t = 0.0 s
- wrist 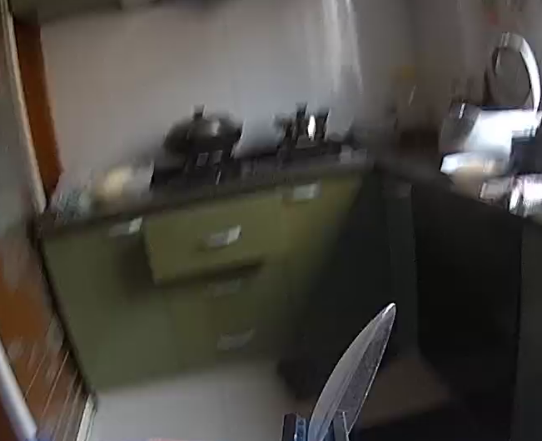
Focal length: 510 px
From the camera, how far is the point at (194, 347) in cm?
195 cm
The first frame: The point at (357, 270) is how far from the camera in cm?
196 cm
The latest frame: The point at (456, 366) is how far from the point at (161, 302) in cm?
108 cm
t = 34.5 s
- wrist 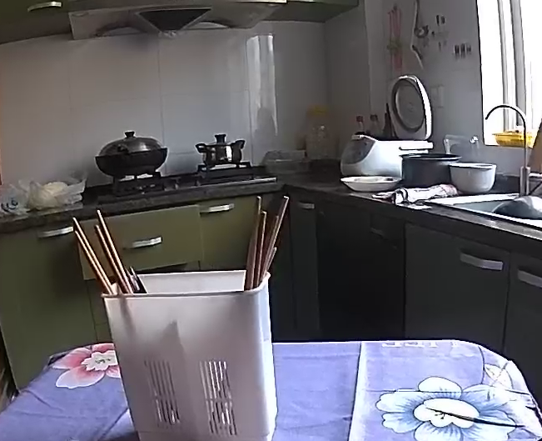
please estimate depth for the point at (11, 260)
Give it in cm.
185 cm
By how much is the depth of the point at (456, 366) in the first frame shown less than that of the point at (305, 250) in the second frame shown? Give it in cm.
52 cm
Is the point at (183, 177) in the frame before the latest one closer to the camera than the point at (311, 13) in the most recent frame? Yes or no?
yes
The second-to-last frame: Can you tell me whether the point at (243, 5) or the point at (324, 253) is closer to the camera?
the point at (324, 253)
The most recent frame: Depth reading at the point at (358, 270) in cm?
165 cm
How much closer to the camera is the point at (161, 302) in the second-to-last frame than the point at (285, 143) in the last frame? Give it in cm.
87 cm
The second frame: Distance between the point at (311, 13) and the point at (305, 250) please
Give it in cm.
126 cm
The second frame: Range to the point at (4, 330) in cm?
188 cm
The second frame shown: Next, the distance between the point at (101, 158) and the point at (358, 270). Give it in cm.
122 cm
